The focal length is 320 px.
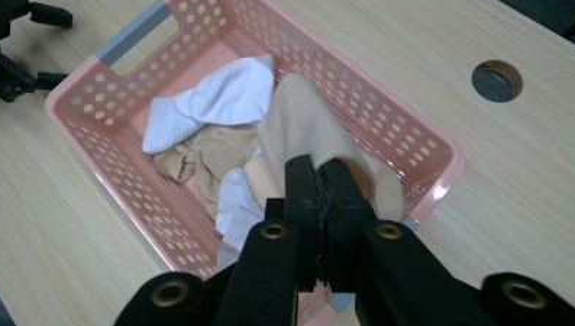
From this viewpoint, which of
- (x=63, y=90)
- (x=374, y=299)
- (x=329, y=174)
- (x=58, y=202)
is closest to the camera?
(x=374, y=299)

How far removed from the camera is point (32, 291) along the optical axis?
1.029ft

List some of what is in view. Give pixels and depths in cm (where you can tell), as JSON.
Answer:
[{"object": "basket", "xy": [118, 163], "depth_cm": 29.4}, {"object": "beige sock", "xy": [306, 125]}]

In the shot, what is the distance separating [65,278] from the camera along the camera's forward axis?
313mm

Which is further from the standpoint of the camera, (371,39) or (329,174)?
(371,39)

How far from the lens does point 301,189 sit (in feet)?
0.288

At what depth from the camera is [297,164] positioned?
112 mm

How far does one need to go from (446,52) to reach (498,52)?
5.3 cm

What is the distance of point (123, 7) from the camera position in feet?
1.314

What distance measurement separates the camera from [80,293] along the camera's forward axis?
0.308 metres

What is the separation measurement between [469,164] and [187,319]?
0.320 m

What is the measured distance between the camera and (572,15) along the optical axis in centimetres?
101.3

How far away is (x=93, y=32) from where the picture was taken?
15.60 inches

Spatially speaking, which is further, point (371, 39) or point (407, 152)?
point (371, 39)

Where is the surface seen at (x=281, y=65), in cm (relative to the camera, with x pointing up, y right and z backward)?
(10.7, -0.6, -34.7)

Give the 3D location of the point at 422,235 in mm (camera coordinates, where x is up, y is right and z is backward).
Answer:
(-67, 125, -291)

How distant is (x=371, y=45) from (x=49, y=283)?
41.8cm

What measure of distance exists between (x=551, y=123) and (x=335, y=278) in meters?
0.341
